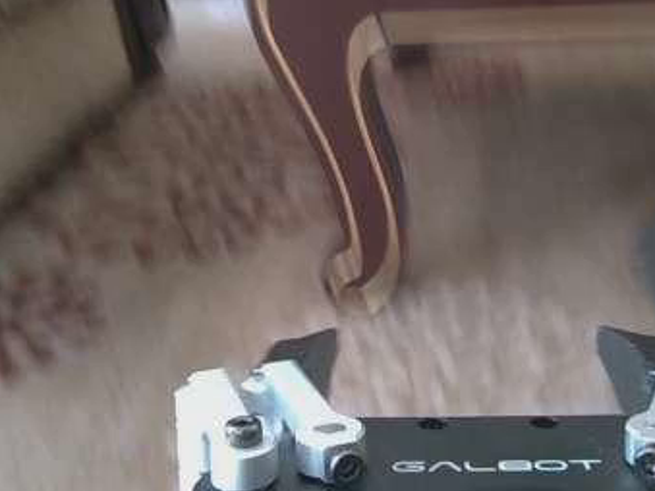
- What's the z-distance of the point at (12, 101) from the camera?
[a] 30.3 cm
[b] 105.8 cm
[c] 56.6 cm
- [b] 105.8 cm
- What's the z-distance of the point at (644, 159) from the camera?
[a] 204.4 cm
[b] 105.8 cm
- [b] 105.8 cm
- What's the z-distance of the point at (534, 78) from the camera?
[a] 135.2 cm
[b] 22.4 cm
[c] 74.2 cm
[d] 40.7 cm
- [a] 135.2 cm
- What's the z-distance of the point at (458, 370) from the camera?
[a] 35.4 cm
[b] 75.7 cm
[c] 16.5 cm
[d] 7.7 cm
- [b] 75.7 cm
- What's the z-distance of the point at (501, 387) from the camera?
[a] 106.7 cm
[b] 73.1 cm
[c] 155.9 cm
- [b] 73.1 cm
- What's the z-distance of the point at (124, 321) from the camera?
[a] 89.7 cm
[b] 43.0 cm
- [a] 89.7 cm
